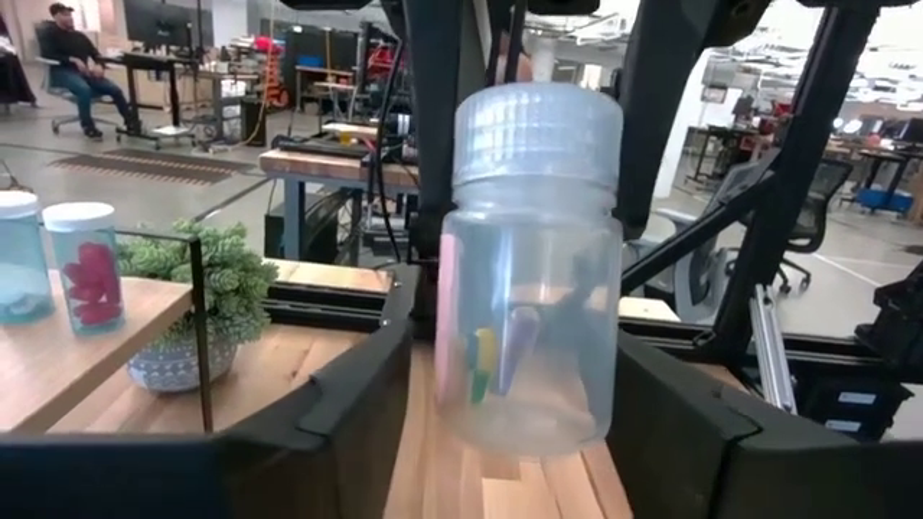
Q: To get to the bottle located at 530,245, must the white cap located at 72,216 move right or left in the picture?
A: right
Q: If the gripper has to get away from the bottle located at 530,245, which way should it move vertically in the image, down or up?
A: down
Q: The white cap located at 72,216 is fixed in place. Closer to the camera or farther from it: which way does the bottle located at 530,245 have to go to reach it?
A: farther
